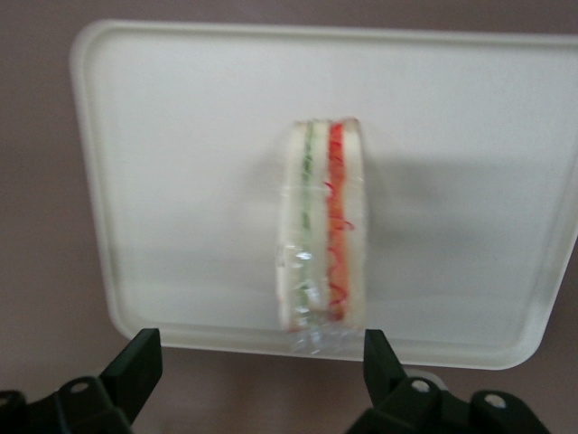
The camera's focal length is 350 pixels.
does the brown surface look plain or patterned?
plain
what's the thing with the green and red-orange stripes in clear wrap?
it's a wrapped sandwich.
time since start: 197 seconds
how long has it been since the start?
197 seconds
What's the distance from my viewpoint to the sandwich at (321, 235)? In m, please. Leave out the unit.
0.192
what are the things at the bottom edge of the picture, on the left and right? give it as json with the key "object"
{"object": "black gripper fingers"}
